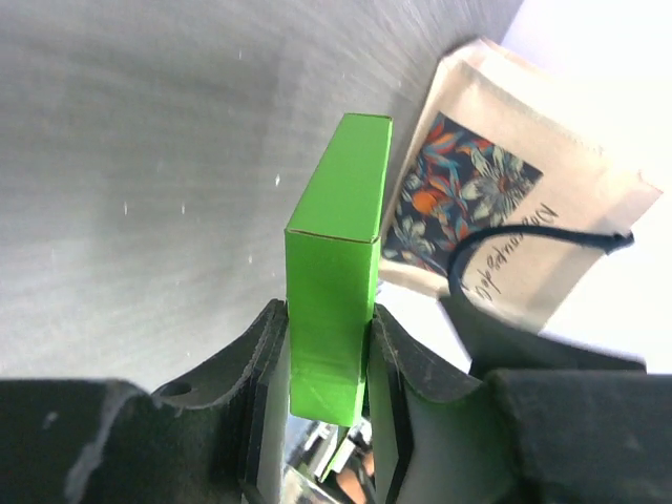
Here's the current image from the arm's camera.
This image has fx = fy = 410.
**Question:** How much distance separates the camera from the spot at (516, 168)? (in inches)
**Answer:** 17.5 inches

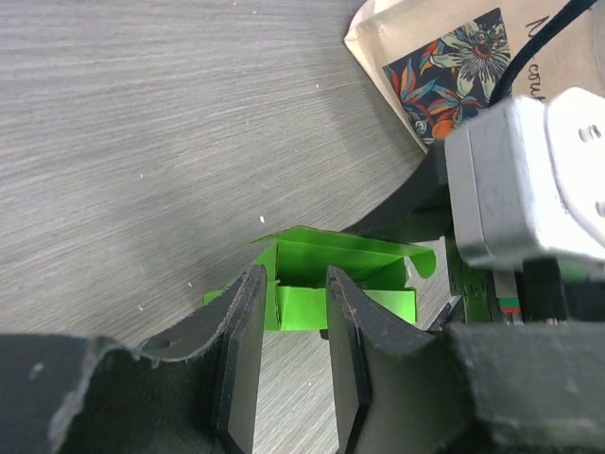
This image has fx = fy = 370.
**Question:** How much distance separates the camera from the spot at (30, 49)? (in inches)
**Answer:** 8.6 inches

